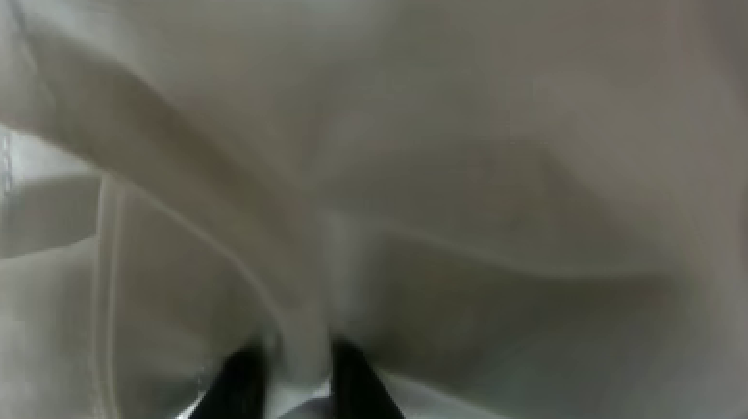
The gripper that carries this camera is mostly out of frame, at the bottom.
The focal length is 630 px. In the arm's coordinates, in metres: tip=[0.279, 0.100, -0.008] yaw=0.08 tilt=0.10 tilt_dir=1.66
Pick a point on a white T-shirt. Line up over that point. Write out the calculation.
White T-shirt: at (495, 58)
Going straight down, the gripper lands at: (295, 374)
Gap right in the picture ≈ 0.028 m
Gap up in the picture ≈ 0.051 m
Picture right, in the arm's axes = (cos(yaw), sin(yaw)) = (cos(0.08), sin(0.08)) = (0.997, 0.080)
Picture up, in the arm's axes = (-sin(yaw), cos(yaw)) = (-0.080, 0.997)
Move = gap right × picture right + gap up × picture up = 0.028 × (0.997, 0.080) + 0.051 × (-0.080, 0.997) = (0.024, 0.053) m
New position = tip + move = (0.279, 0.100) + (0.024, 0.053) = (0.303, 0.153) m
Length of the move = √(0.024² + 0.053²) = 0.058 m
Lined up before moving (within 0.02 m)? 0.058 ≥ 0.02, so no
